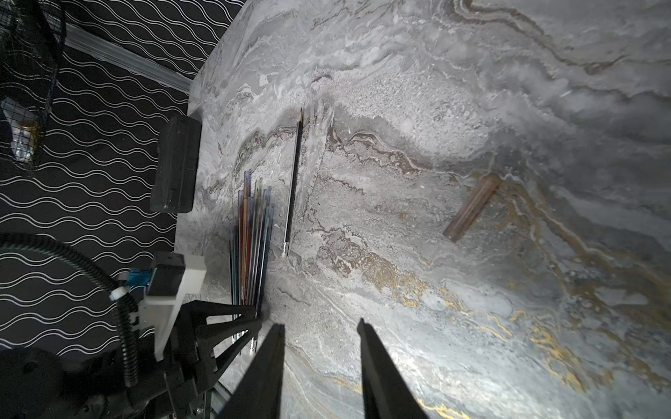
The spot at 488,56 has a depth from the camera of 168 millimeters.
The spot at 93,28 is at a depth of 626 millimeters.
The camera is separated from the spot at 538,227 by 140 millimeters.
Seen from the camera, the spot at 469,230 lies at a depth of 164 millimeters.
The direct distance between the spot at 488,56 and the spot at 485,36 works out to 16 millimeters.
